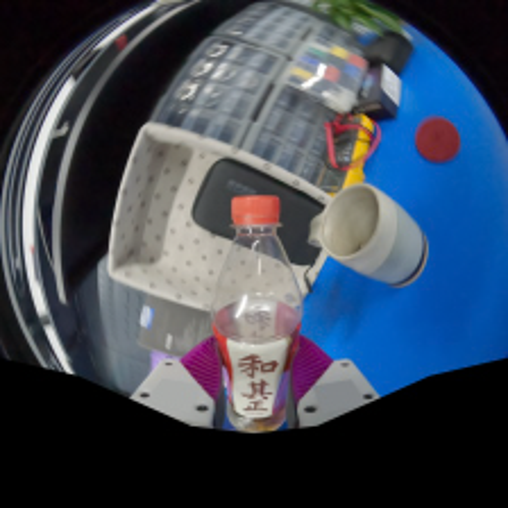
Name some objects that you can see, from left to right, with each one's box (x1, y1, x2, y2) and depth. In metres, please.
1. black case: [193, 159, 324, 265], 0.248 m
2. white mug: [308, 184, 429, 288], 0.187 m
3. red cable: [324, 116, 381, 170], 0.296 m
4. yellow multimeter: [324, 113, 381, 195], 0.260 m

